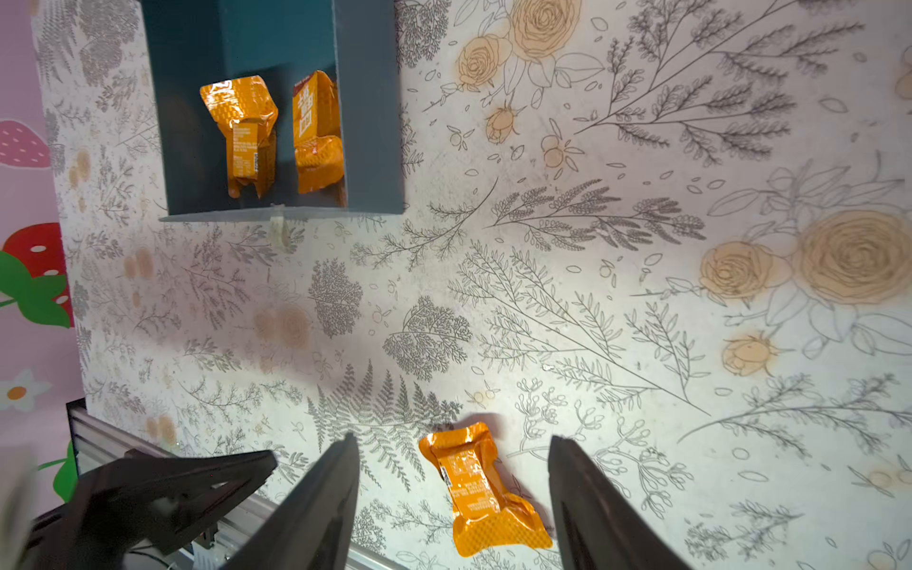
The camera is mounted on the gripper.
Operator: Fingertips to the grey floral-print table cover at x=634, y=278, what's the distance? A rough figure will do. Don't use digits.
Robot: Fourteen centimetres
